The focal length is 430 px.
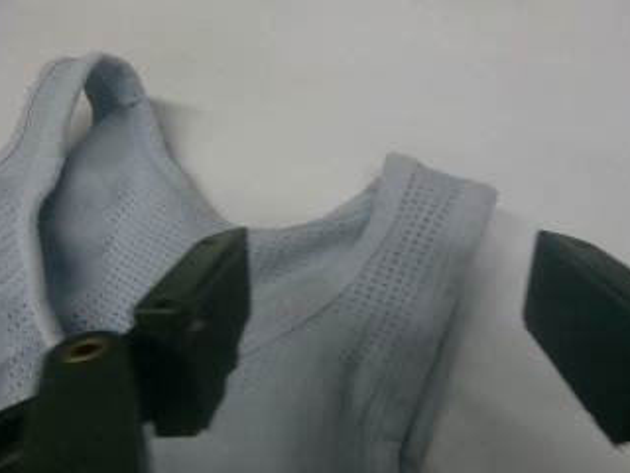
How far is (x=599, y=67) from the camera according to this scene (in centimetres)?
22.3

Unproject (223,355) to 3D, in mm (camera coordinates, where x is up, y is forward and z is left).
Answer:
(-23, 82, 17)

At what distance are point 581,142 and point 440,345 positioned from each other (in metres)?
0.127

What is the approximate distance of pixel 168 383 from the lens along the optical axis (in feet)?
0.230

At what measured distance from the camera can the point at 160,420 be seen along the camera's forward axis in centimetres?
7.3

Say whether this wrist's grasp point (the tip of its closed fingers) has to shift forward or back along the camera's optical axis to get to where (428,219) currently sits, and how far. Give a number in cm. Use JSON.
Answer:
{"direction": "forward", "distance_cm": 5.0}

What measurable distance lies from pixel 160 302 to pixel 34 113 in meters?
0.182

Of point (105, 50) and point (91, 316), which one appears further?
point (105, 50)

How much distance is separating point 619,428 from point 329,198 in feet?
0.484

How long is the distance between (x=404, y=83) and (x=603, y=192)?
11.5 cm

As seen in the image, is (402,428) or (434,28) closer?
(402,428)

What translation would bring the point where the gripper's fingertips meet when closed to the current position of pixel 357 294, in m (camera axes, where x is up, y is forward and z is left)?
(-0.015, 0.044, 0.001)

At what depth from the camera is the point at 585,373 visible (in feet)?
0.252

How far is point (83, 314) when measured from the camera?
18.1cm

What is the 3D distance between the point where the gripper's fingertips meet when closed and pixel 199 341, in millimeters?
55

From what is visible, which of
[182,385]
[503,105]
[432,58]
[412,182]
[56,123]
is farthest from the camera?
[432,58]

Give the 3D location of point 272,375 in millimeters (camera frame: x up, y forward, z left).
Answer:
(-48, 149, 14)

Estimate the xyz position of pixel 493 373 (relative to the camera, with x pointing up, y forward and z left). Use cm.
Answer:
(-5.0, 15.1, -6.5)

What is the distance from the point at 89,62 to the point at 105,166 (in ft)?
0.153

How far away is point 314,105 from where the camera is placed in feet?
0.765

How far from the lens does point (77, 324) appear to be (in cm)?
17.8

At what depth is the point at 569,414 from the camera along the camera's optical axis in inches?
5.52

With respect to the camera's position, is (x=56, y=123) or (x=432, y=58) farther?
(x=432, y=58)

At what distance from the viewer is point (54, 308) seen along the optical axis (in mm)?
179

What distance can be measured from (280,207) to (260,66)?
0.104 metres

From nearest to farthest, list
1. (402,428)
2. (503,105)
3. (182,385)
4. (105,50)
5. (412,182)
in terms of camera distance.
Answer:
(182,385), (402,428), (412,182), (503,105), (105,50)

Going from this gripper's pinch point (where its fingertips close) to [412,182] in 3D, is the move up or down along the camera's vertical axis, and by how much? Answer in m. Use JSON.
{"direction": "up", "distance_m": 0.028}
